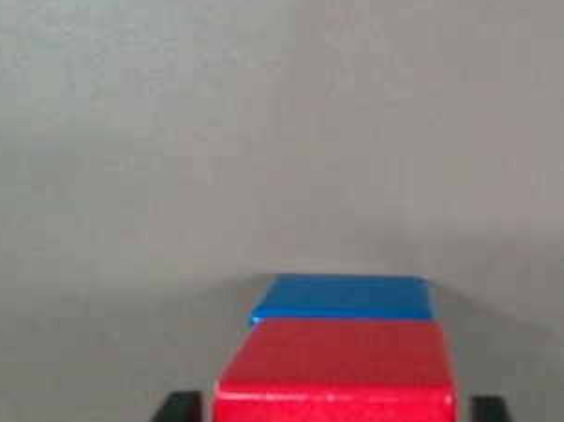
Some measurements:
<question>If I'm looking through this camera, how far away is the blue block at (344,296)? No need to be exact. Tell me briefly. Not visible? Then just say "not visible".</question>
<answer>About 21 cm.</answer>
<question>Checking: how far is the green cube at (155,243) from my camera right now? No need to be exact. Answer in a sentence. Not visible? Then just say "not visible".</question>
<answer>not visible</answer>
